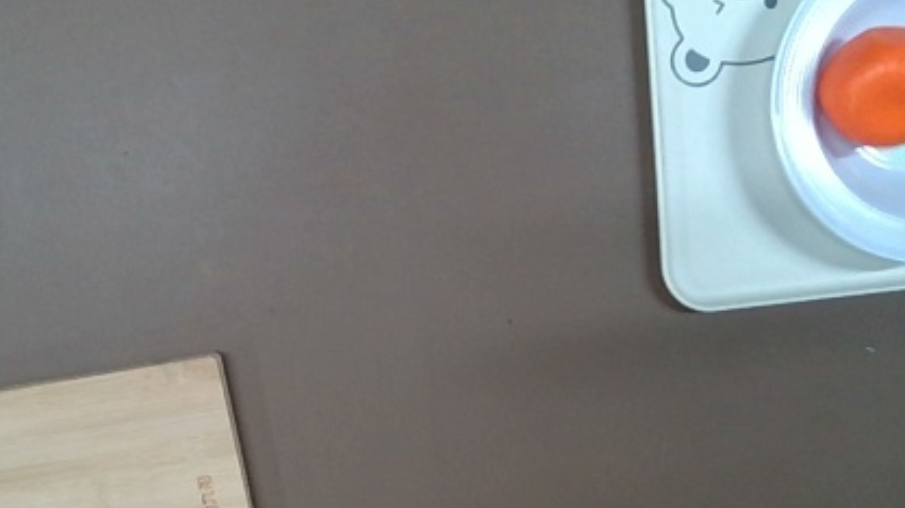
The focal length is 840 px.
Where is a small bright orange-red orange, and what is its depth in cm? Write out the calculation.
Position in the image: (888, 85)
Opposite edges: (886, 27), (886, 144)
Apparent size = 144 − 27 = 117 px
Physical size ≈ 7.4 cm
Depth = focal length × physical size / apparent size = 840 × 7.4 / 117 = 53.1 cm
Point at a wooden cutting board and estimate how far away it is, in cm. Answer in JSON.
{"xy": [107, 476], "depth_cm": 59.4}
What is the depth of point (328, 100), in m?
0.570
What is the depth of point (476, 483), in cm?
61.1
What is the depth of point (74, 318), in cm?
59.0
